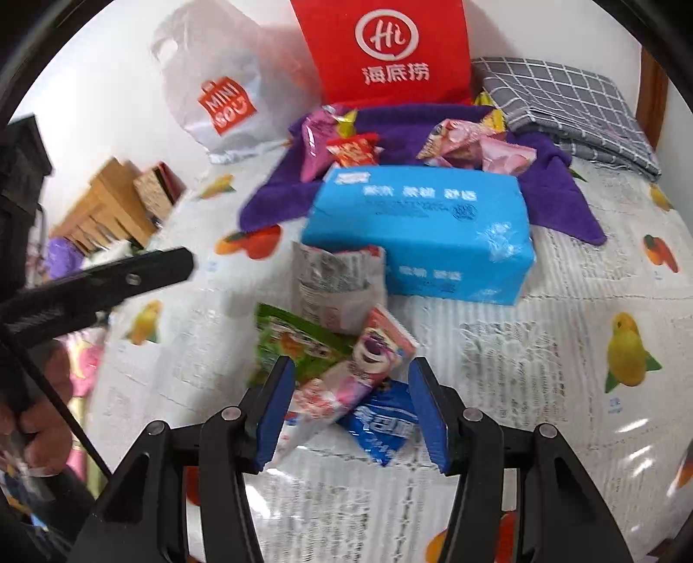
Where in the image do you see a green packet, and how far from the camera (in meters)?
[295, 342], 0.162 meters

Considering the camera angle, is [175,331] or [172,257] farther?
[175,331]

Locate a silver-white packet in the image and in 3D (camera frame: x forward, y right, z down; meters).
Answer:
[334,286], at (0.170, -0.012, -0.005)

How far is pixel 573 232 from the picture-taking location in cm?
18.4

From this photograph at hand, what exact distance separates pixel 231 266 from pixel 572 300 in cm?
31.8

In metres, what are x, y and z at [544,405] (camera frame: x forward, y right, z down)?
(0.129, 0.125, 0.072)

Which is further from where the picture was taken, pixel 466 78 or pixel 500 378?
pixel 466 78

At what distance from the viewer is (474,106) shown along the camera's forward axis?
0.285 metres

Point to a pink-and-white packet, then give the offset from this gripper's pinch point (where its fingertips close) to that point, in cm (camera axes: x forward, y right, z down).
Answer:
[347, 381], offset (0.7, -0.4, 0.9)

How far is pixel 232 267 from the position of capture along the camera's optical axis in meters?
0.256

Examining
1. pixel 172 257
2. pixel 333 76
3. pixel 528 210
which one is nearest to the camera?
pixel 172 257

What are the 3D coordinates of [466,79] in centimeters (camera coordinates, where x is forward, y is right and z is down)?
(26.3, 16.5, -31.1)

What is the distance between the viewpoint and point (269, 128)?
36.0cm

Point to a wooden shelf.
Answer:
[108,212]

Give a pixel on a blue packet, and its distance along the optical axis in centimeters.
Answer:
(380,429), 13.2 centimeters

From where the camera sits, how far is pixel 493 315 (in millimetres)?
173

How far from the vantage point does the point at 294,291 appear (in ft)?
0.638

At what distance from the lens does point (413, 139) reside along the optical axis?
1.020ft

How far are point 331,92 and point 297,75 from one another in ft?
0.227

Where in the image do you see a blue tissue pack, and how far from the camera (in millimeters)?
[419, 234], 152 millimeters

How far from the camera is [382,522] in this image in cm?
11.7

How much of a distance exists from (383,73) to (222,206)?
30.2 centimetres

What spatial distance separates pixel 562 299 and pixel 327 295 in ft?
0.598
